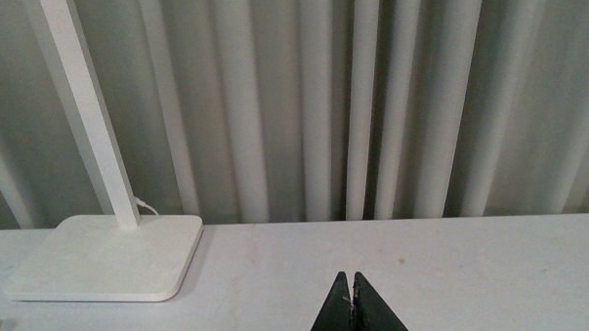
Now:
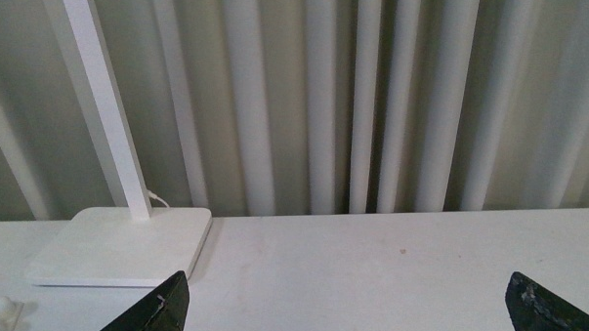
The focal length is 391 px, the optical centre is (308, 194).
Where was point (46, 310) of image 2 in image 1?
[26, 327]
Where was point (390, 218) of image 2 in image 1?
[388, 225]
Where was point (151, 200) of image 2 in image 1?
[139, 208]
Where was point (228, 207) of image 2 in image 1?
[220, 212]
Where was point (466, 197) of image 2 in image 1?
[466, 202]
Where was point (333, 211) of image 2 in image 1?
[329, 217]
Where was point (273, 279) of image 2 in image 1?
[266, 292]
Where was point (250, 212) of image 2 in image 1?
[243, 218]
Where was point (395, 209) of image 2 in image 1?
[393, 215]
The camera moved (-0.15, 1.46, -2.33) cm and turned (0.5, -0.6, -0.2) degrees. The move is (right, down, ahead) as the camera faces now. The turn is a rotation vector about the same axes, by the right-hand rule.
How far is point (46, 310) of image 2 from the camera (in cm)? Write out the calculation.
Match in image 1: (26, 327)
Lens distortion: small
Without the rotation = (26, 327) rotated by (-0.5, 0.6, 0.2) degrees = (31, 329)
Parallax in y = 329 - 310 = 19 px
Pixels from centre = 329 - 194 = 135 px
Depth = (focal length * move down - pixels from centre * move ahead) / parallax = (391 * 1.46 - 135 * (-2.33)) / 19 = (570.86 - (-314.55)) / 19 = 885.41 / 19 = 46.6 cm
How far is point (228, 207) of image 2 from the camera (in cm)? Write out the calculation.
Match in image 1: (220, 212)
Lens distortion: small
Without the rotation = (220, 212) rotated by (-0.5, 0.6, 0.2) degrees = (224, 215)
Parallax in y = 215 - 207 = 8 px, too small to triangulate
Depth ~ 69.6 cm
